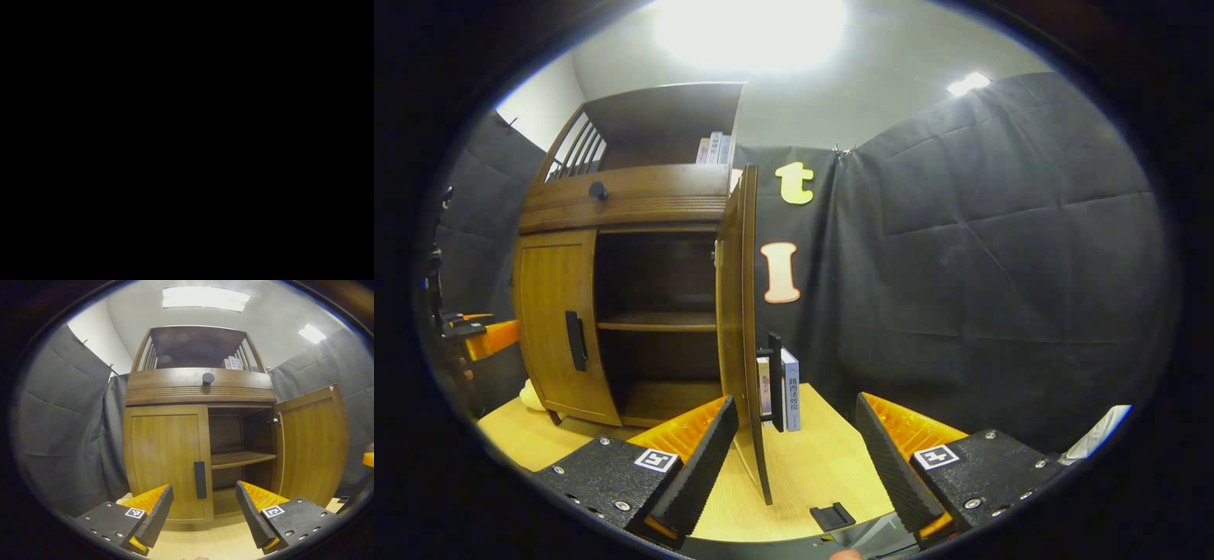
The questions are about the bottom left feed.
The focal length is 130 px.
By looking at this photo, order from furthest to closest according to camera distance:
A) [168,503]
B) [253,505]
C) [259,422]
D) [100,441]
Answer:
[100,441] > [259,422] > [168,503] > [253,505]

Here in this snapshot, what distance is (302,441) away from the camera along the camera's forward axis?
0.878 feet

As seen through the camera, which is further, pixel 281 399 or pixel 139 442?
pixel 281 399

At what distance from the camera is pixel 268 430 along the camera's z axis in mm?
472

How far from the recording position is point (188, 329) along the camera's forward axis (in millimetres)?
597

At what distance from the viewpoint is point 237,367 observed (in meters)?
0.73

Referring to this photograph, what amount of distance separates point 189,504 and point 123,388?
1200 millimetres

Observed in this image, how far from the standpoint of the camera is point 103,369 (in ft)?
3.33

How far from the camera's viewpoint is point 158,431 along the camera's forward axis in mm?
390

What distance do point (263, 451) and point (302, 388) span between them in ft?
3.91

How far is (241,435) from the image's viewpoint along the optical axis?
751mm

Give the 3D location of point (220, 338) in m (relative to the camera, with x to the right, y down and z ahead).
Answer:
(0.204, -0.618, 0.643)

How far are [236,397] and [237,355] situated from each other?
60.4 cm

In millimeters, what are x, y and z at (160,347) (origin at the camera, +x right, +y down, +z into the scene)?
(-212, -593, 748)

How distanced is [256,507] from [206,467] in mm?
310

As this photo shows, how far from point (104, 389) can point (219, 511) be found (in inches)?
57.45

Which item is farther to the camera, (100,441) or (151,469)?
(100,441)

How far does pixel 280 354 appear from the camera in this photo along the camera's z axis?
1.13 metres

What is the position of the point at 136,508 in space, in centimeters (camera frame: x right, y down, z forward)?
(-5.2, 9.4, 8.3)

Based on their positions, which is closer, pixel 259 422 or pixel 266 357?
pixel 259 422

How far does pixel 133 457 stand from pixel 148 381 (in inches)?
12.13

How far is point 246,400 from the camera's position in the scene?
0.41m

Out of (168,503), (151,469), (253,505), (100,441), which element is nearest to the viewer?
(253,505)
